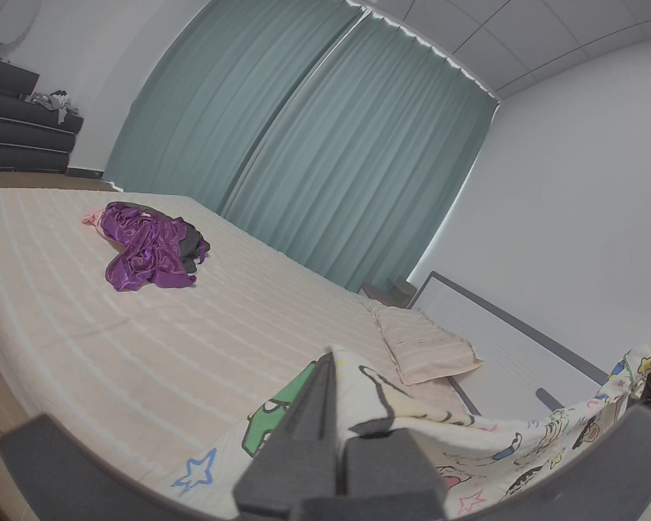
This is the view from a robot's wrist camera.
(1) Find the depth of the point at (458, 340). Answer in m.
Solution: 0.95 metres
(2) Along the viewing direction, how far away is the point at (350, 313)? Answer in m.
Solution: 1.18 metres
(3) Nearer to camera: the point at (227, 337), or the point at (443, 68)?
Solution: the point at (227, 337)
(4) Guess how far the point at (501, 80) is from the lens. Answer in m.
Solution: 1.26 metres
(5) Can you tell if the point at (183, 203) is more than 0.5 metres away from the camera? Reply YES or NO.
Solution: YES
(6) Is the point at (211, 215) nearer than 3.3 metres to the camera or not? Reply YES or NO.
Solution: YES
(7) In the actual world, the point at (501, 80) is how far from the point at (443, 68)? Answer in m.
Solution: 0.62 metres
